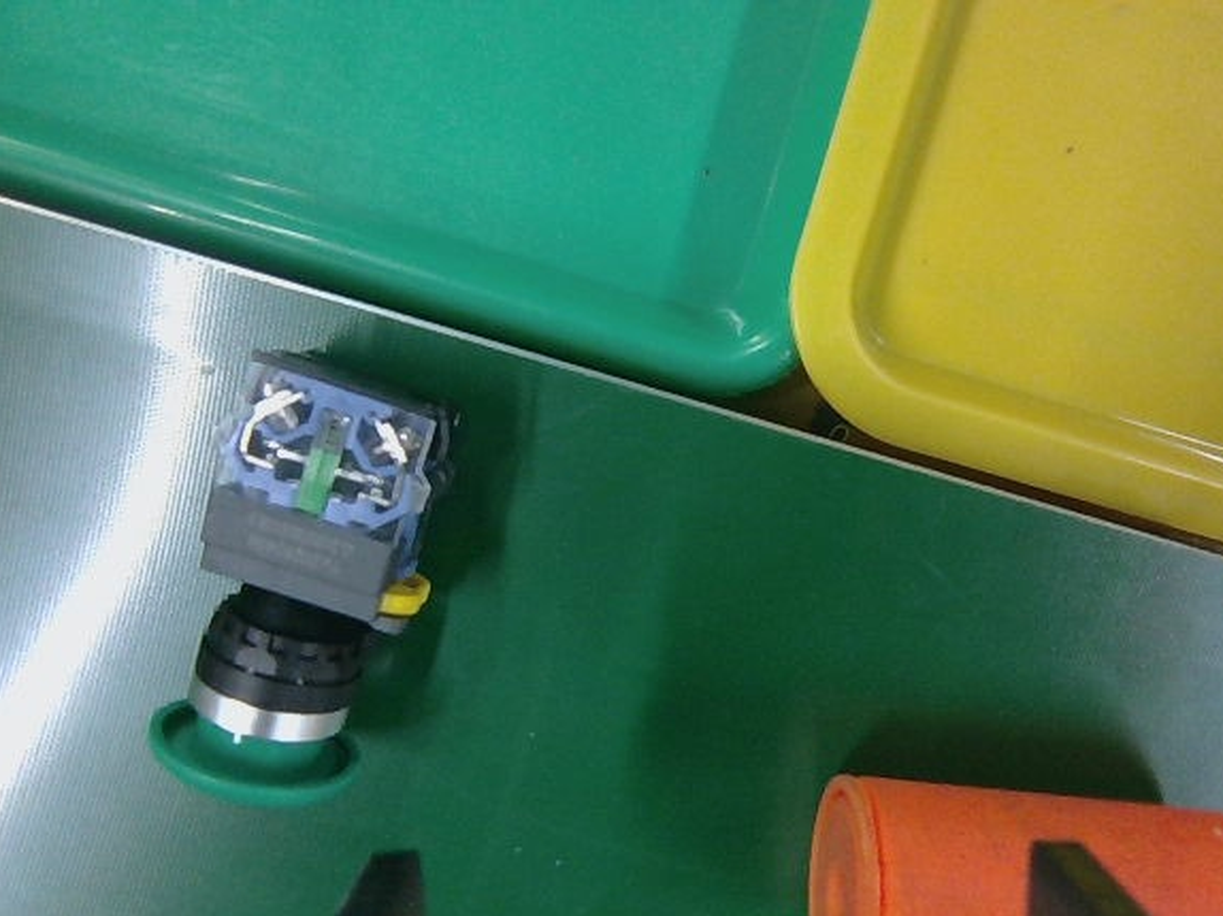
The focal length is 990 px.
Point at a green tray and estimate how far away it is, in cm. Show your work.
Position in the image: (578, 180)
Endpoints: (18, 197), (808, 197)
Size in the image = 808 - 18 = 790 px
Physical size: about 18.8 cm
Distance = focal length * physical size / size in the image = 990 * 18.8 / 790 = 23.6 cm
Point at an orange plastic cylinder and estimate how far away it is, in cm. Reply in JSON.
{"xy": [919, 863], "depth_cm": 17.2}
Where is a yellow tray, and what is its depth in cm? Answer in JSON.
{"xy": [1060, 271], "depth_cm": 26.3}
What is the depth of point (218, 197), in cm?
23.4
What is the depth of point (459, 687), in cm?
20.3
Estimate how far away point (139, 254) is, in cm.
19.0
